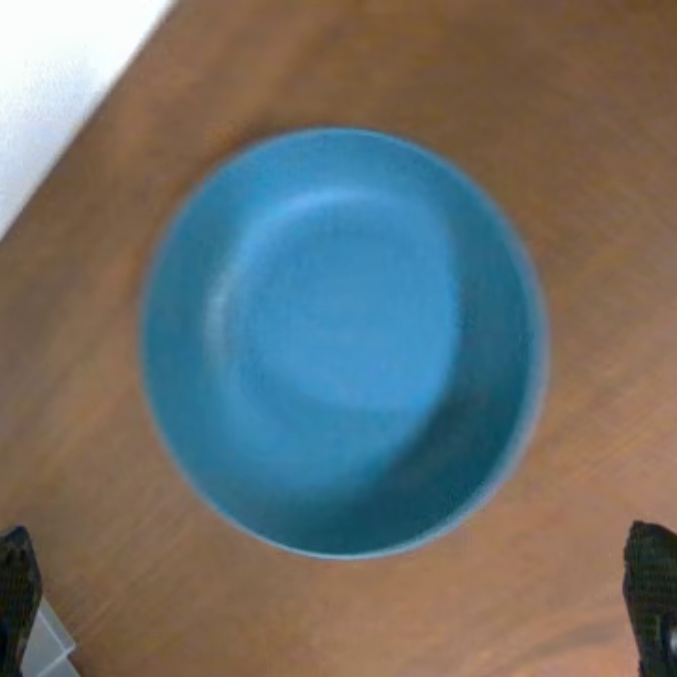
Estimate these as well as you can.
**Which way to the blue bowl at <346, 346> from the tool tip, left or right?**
right

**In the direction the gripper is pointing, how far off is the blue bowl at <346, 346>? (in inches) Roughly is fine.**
9 in

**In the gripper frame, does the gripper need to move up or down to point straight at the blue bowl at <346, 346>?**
down

